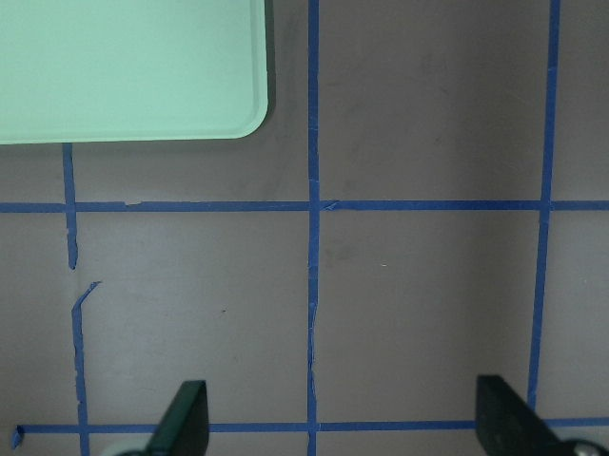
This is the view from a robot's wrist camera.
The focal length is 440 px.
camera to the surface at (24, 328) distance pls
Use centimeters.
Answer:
Depth: 45.6 cm.
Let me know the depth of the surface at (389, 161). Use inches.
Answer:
17.5 in or so.
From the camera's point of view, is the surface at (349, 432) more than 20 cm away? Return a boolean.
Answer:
true
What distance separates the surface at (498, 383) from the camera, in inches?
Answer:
Somewhere near 5.4 in.
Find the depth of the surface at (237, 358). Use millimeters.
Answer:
Close to 466 mm.
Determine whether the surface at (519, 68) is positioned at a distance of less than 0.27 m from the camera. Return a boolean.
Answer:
false
